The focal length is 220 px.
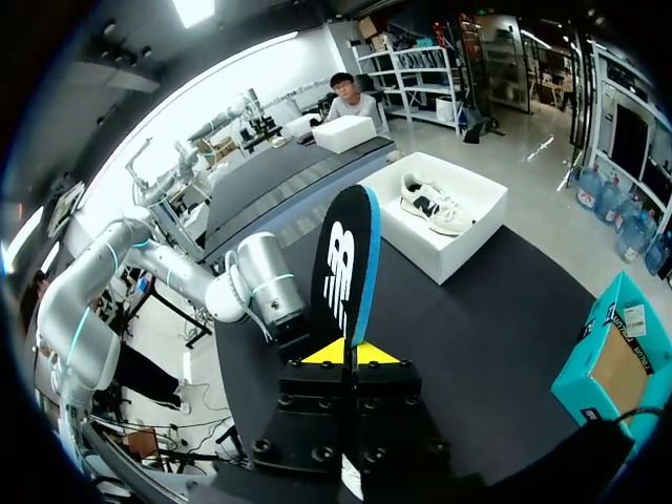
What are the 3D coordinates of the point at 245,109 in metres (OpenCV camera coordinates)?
(-0.660, -0.920, 1.019)

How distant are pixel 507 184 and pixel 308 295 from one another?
2.26 meters

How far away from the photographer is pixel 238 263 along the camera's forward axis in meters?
0.43

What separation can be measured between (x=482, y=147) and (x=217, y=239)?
3127mm

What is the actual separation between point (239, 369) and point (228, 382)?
65 millimetres

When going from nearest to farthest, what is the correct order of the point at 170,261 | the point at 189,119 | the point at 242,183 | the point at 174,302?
the point at 170,261
the point at 242,183
the point at 174,302
the point at 189,119

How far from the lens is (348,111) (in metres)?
1.69

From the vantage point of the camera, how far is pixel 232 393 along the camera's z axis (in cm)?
48.4

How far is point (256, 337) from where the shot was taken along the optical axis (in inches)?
23.30

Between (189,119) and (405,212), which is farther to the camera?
(189,119)

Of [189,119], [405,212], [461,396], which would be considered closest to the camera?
[461,396]

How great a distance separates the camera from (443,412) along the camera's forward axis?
0.34 metres

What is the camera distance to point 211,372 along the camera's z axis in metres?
1.41

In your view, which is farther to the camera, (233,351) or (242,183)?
(242,183)

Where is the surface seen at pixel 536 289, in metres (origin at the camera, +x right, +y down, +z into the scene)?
(0.472, 0.079, 0.416)

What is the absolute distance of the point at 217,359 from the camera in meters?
1.48

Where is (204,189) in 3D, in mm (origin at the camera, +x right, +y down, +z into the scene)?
(-2759, -1288, 3310)

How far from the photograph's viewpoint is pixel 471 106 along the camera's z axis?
2.23 m

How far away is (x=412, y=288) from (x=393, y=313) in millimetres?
83

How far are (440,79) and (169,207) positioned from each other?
14.419 feet

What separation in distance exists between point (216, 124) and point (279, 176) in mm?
566

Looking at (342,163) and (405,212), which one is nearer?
(405,212)

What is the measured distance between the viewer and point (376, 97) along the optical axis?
2700 mm
